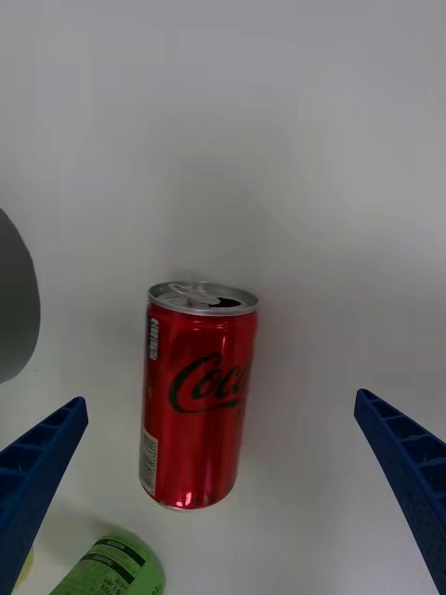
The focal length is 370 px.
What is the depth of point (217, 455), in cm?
16.8
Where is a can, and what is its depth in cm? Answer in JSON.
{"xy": [197, 400], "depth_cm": 15.7}
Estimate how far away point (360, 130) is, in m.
0.15
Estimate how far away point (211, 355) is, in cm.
15.2
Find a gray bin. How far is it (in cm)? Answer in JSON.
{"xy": [14, 307], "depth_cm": 23.9}
